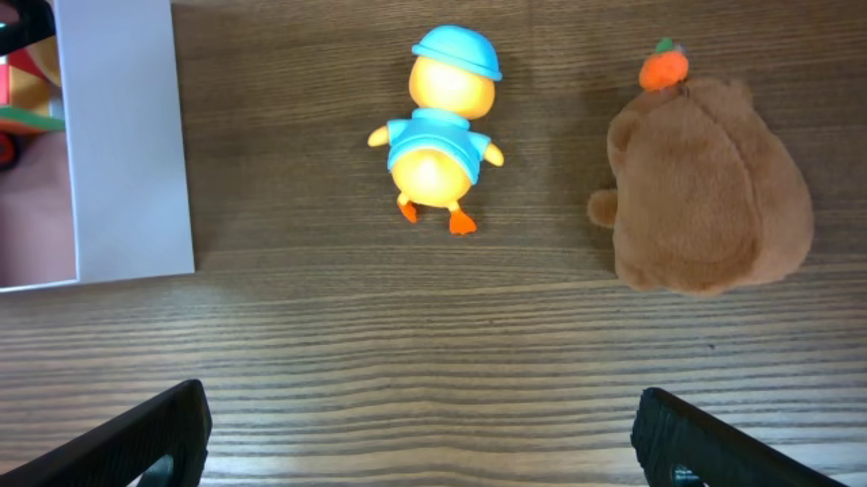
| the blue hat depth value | 24 cm |
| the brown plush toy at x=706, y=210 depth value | 19 cm |
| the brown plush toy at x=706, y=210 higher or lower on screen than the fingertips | higher |
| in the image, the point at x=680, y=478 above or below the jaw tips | below |
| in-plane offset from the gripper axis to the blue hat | 1 cm right / 7 cm up |
